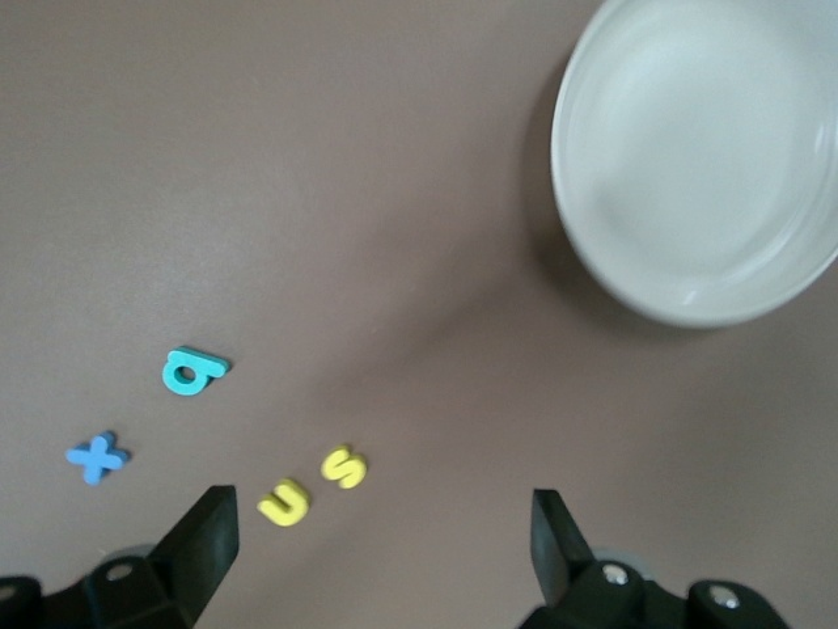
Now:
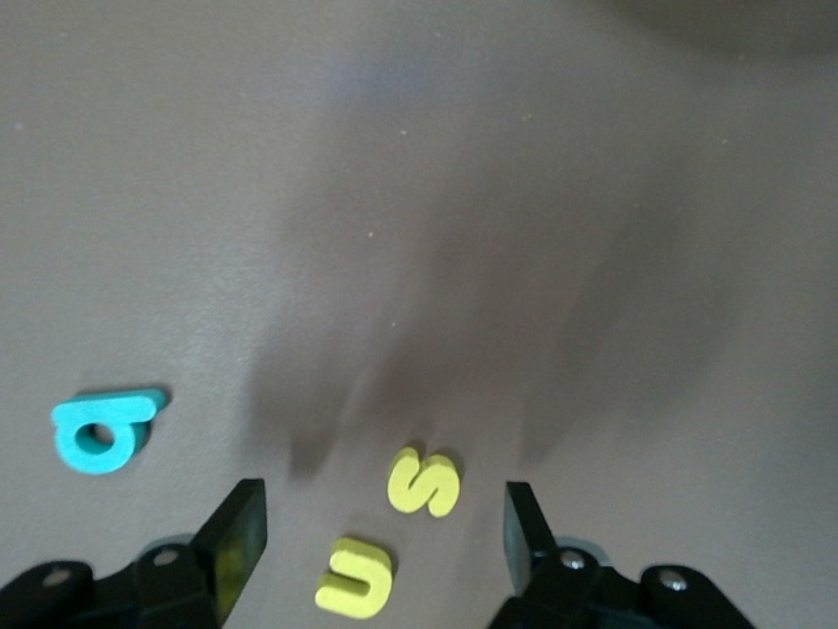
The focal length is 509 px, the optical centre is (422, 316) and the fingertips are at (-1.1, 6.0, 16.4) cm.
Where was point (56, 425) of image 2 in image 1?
[168, 360]
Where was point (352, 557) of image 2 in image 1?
[289, 491]
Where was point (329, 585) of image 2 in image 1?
[268, 500]
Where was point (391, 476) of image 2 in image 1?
[327, 458]
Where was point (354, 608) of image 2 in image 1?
[278, 518]
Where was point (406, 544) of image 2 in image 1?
[321, 495]
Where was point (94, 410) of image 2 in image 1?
[191, 361]
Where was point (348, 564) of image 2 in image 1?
[285, 493]
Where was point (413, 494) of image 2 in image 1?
[335, 471]
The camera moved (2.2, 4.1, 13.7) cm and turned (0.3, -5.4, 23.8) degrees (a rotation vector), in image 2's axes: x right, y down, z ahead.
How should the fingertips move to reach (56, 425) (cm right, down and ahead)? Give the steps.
Same point in image 1: (168, 360)
Lens distortion: small
With the camera's turn undone = (168, 360) rotated by (-0.3, 5.4, -23.8) degrees = (262, 446)
Disparity in x = 262 - 56 = 206 px
Pixels from centre = 262 - 422 = -160 px
Depth = (focal length * move right - pixels from centre * move ahead) / disparity = (509 * 2.2 - (-160) * 13.7) / 206 = (1119.8 - (-2192)) / 206 = 3311.8 / 206 = 16.1 cm
Right of the camera = (x - centre x) * depth / focal length = (56 - 422) * 16.1 / 509 = -11.6 cm
Down from the camera = (y - centre y) * depth / focal length = (425 - 316) * 16.1 / 509 = 3.4 cm
Offset = (right, down, depth) - fingertips = (-11.6, 3.4, 16.1) - (-1.1, 6.0, 16.4) = (-10.5, -2.6, -0.3) cm
Is that point where the fingertips would close? no
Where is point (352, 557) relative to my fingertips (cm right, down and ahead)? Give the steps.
Same point in image 1: (289, 491)
Lens distortion: small
With the camera's turn undone = (289, 491) rotated by (-0.3, 5.4, -23.8) degrees = (418, 520)
Disparity in x = 418 - 352 = 66 px
Pixels from centre = 418 - 422 = -4 px
Depth = (focal length * move right - pixels from centre * move ahead) / disparity = (509 * 2.2 - (-4) * 13.7) / 66 = (1119.8 - (-54.8)) / 66 = 1174.6 / 66 = 17.8 cm
Right of the camera = (x - centre x) * depth / focal length = (352 - 422) * 17.8 / 509 = -2.4 cm
Down from the camera = (y - centre y) * depth / focal length = (557 - 316) * 17.8 / 509 = 8.4 cm
Offset = (right, down, depth) - fingertips = (-2.4, 8.4, 17.8) - (-1.1, 6.0, 16.4) = (-1.3, 2.4, 1.4) cm
Is that point where the fingertips would close? no
